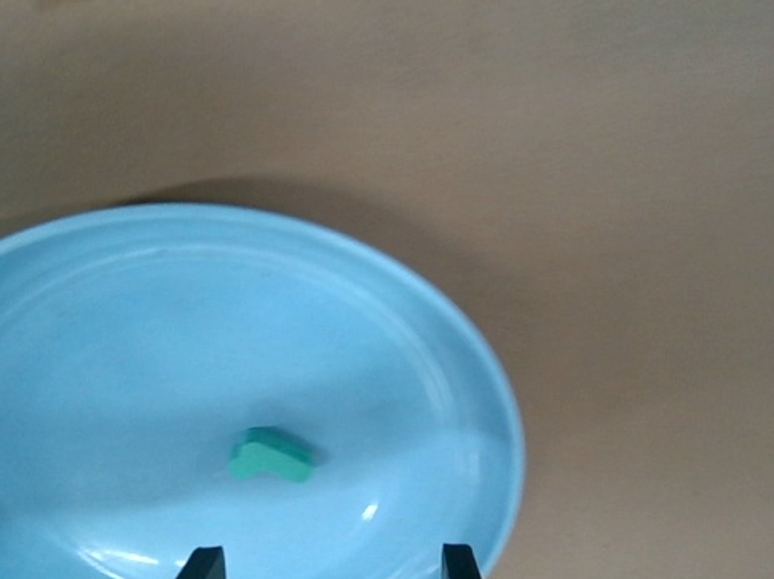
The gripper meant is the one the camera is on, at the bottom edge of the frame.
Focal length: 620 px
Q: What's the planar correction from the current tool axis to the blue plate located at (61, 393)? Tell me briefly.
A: Shift 8.1 centimeters left and 4.6 centimeters up.
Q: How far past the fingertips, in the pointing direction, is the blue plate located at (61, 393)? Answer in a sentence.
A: The fingertips would come level with the blue plate after a forward move of 2.0 centimeters.
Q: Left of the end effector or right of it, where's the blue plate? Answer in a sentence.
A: To grasp the blue plate, the jaws have to slide left.
